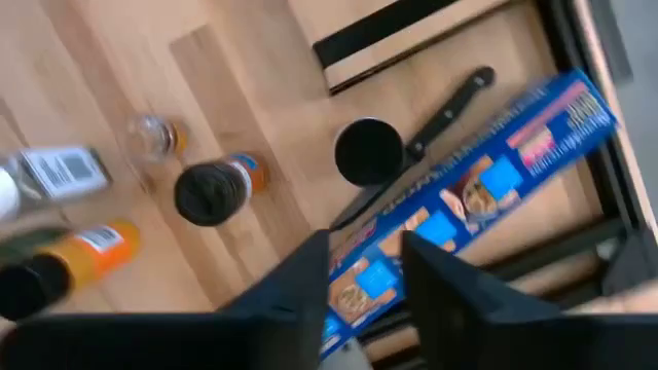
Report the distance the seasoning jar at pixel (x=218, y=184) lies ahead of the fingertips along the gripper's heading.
~0.110 metres.
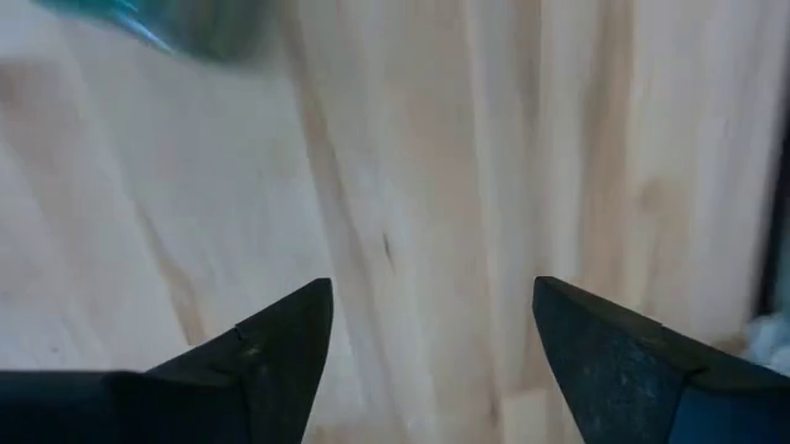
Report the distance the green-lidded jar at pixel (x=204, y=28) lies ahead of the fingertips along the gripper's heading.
~0.099 metres.
